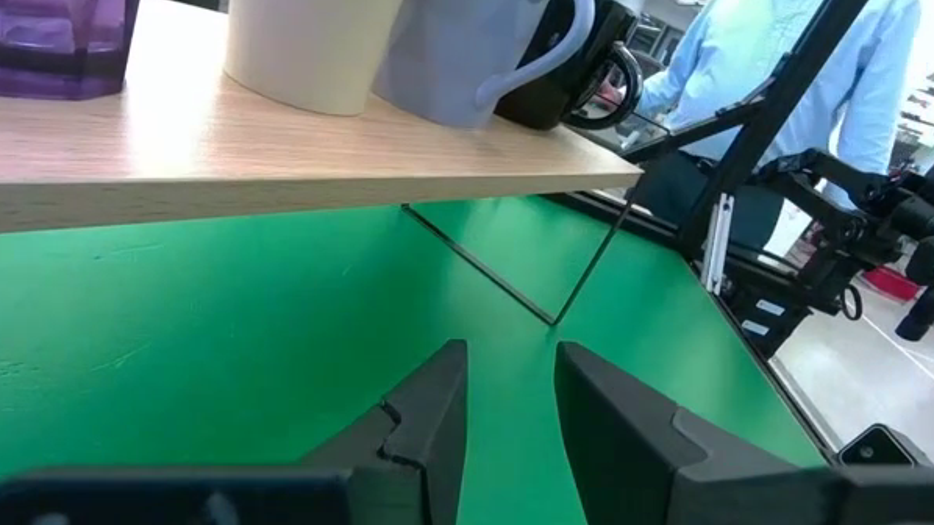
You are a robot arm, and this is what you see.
**how much left or right till im lined up with the black mug
A: 0.04 metres to the right
B: 0.04 metres to the left**
A

**Suppose you drive the end effector forward by 0.1 metres. Would you still come up short of the black mug?
A: No
B: Yes**
B

**Find the gripper-frame vertical offset from the pointing axis to the black mug.
A: 0.05 metres up
B: 0.05 metres down**
A

